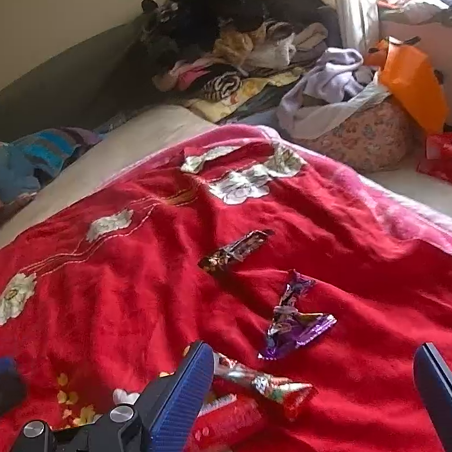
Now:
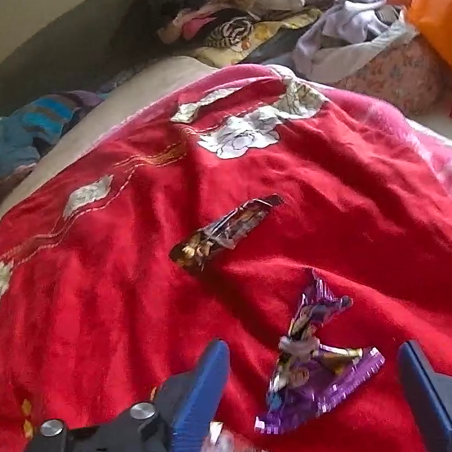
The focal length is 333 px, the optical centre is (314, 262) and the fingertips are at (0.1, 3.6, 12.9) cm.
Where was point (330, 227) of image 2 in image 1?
[305, 250]
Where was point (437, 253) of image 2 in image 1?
[371, 263]
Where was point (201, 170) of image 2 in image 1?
[214, 211]
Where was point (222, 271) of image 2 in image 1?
[235, 274]
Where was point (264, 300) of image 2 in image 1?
[262, 290]
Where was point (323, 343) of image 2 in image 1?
[299, 311]
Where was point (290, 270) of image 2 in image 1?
[279, 274]
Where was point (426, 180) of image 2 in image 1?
[368, 220]
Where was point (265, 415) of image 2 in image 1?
[264, 351]
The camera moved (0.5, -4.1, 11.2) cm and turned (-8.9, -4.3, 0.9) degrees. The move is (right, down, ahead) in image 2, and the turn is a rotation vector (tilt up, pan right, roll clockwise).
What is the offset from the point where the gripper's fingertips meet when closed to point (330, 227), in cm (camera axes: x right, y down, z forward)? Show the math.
In image 1: (305, 250)
Lens distortion: small
Corrected for the turn = (305, 250) rotated by (8.9, 4.3, -0.9) degrees = (330, 197)
Parallax in y = 197 − 227 = -30 px
Pixels from centre = 197 − 262 = -65 px
Depth = (focal length × move down − pixels from centre × move ahead) ÷ parallax = (333 × (-4.1) − (-65) × 11.2) ÷ (-30) = (-1365.3 − (-728)) ÷ (-30) = -637.3 ÷ (-30) = 21.2 cm
Right of the camera = (x − centre x) × depth ÷ focal length = (330 − 314) × 21.2 ÷ 333 = 1.0 cm
Down from the camera = (y − centre y) × depth ÷ focal length = (227 − 262) × 21.2 ÷ 333 = -2.2 cm
From the fingertips = (right, down, depth) − fingertips = (1.0, -2.2, 21.2) − (0.1, 3.6, 12.9) = (0.9, -5.8, 8.3) cm
If I closed now, would that point be between the fingertips? no
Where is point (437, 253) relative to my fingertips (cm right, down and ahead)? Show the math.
In image 1: (371, 263)
Lens distortion: small
Corrected for the turn = (371, 263) rotated by (8.9, 4.3, -0.9) degrees = (398, 209)
Parallax in y = 209 − 253 = -44 px
Pixels from centre = 209 − 262 = -53 px
Depth = (focal length × move down − pixels from centre × move ahead) ÷ parallax = (333 × (-4.1) − (-53) × 11.2) ÷ (-44) = (-1365.3 − (-593.6)) ÷ (-44) = -771.7 ÷ (-44) = 17.5 cm
Right of the camera ≈ 6.9 cm
Down from the camera ≈ -0.5 cm
From the fingertips = (right, down, depth) − fingertips = (6.9, -0.5, 17.5) − (0.1, 3.6, 12.9) = (6.8, -4.1, 4.6) cm
If I closed now, would that point be between the fingertips? no
